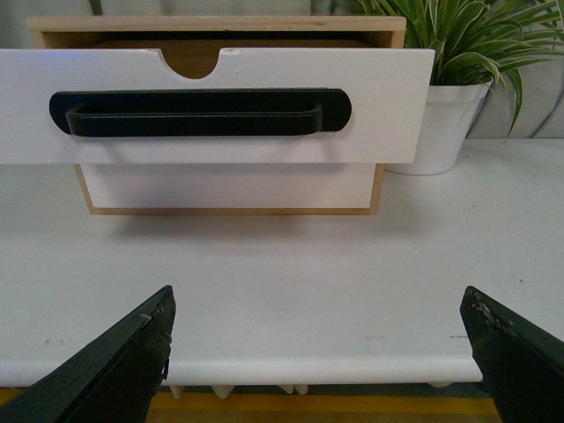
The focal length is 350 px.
Let me know whether pixel [510, 189] is farther from the camera than 1000 mm. Return JSON.
=> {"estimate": false}
depth of the long black bar handle at [197, 113]
Measure in mm. No need to be exact. Return JSON.
=> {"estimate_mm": 228}
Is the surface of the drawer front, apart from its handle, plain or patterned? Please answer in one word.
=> Plain
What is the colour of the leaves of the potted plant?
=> Green with paler edges
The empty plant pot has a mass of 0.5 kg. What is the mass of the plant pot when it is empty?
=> 0.5 kg
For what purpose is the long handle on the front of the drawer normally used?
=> It is used to pull the drawer open or push it closed.
